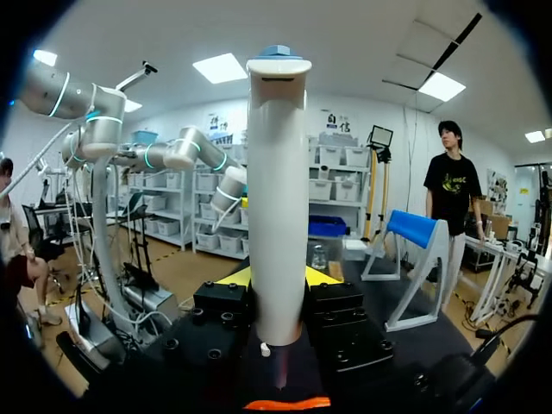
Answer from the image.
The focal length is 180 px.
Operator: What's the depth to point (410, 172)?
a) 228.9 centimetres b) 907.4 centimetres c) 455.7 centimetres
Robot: a
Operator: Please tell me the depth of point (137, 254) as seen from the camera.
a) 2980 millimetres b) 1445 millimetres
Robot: b
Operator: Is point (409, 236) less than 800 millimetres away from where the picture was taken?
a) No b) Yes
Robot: b
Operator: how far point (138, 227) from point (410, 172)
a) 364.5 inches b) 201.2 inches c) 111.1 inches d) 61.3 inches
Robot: b
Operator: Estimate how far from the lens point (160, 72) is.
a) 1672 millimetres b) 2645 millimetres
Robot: a
